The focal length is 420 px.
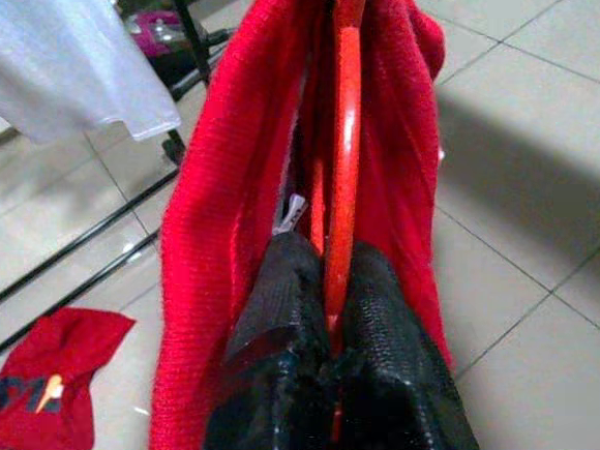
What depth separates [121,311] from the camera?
88.4 cm

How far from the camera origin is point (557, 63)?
3.287ft

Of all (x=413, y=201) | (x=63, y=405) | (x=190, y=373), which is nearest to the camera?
(x=190, y=373)

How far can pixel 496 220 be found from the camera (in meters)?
0.834

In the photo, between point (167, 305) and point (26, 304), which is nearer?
point (167, 305)

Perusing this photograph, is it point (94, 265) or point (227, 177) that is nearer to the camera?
point (227, 177)

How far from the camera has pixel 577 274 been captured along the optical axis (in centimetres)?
75.0

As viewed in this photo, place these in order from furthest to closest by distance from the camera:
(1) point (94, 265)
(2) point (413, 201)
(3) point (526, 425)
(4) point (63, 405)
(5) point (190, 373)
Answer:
(1) point (94, 265)
(4) point (63, 405)
(3) point (526, 425)
(2) point (413, 201)
(5) point (190, 373)

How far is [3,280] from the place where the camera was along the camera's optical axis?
39.10 inches

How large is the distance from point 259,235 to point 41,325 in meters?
0.985

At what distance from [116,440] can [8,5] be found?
73.3 centimetres

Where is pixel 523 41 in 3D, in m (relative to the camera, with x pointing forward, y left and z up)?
(1.065, -0.561, 0.459)

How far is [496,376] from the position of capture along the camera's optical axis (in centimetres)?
69.4

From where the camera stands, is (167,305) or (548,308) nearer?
(167,305)

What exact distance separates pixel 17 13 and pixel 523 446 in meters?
0.994

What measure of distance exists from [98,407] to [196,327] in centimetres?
86.4

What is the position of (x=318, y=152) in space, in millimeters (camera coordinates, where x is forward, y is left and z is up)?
(118, -5, 20)

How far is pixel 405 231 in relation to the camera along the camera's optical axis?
12.5 cm

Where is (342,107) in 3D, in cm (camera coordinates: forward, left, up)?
(8.4, -0.9, 2.3)

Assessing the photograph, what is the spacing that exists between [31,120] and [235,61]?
0.832 m

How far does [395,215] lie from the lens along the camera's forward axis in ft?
0.412

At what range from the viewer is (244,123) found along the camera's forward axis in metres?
0.091
